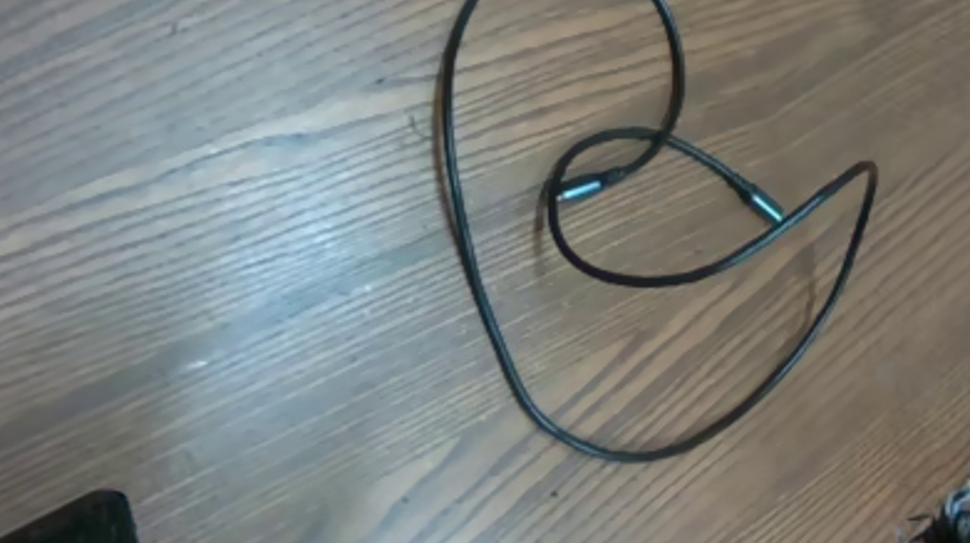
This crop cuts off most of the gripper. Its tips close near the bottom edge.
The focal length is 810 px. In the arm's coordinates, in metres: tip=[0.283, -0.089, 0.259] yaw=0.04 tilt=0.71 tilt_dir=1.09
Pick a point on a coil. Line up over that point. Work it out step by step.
Coil: at (447, 132)
Spot straight below the gripper: (285, 420)
Error right in the picture ≈ 0.066 m
Error up in the picture ≈ 0.133 m
Picture right, in the arm's axes = (cos(yaw), sin(yaw)) = (cos(0.04), sin(0.04)) = (0.999, 0.040)
Picture up, in the arm's axes = (-sin(yaw), cos(yaw)) = (-0.040, 0.999)
Move = error right × picture right + error up × picture up = 0.066 × (0.999, 0.040) + 0.133 × (-0.040, 0.999) = (0.061, 0.136) m
Goal = tip + move = (0.283, -0.089) + (0.061, 0.136) = (0.344, 0.047) m
Length of the move = √(0.061² + 0.136²) = 0.149 m
Already lined up (within 0.02 m)? 0.149 ≥ 0.02, so no
